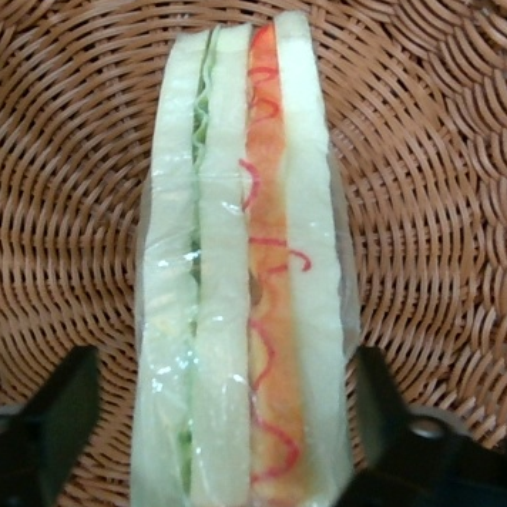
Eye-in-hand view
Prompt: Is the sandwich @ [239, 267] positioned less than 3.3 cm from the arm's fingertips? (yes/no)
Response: No

